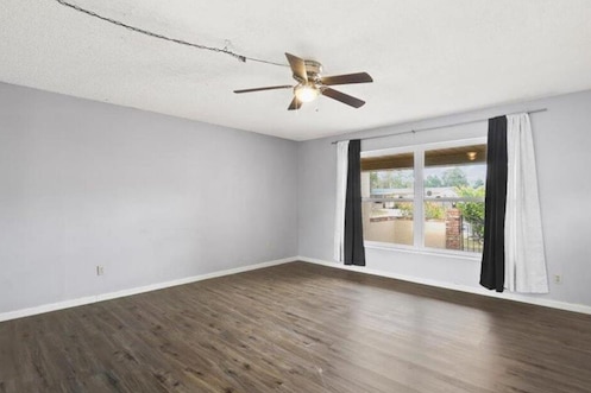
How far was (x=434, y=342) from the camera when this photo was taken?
2.76m

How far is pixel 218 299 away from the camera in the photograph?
4135 mm

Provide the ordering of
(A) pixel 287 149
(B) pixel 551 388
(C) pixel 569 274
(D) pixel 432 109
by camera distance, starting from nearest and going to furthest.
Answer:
(B) pixel 551 388
(C) pixel 569 274
(D) pixel 432 109
(A) pixel 287 149

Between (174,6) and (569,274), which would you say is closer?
(174,6)

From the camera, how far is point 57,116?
401cm

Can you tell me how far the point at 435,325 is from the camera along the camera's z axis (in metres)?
3.11

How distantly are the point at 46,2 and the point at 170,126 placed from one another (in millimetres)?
2682

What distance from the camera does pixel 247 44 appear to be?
260cm

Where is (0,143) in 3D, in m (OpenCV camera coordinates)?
(-3.06, -0.55, 3.66)

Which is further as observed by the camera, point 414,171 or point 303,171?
point 303,171

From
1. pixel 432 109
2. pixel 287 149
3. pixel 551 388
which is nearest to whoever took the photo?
pixel 551 388

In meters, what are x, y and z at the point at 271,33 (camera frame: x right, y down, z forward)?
(-0.16, -1.19, 2.42)

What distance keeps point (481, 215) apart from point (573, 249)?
108 cm

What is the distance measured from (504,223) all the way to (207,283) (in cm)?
419

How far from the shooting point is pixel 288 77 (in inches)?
128

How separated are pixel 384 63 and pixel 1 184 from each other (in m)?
4.09

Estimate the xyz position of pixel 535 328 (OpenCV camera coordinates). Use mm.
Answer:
(2380, 1305, 2946)

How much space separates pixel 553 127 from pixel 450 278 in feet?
7.53

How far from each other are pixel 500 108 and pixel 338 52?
264 cm

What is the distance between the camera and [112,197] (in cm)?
438

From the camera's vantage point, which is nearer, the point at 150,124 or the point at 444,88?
the point at 444,88

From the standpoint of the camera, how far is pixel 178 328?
10.7 ft

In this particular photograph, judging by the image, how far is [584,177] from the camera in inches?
131
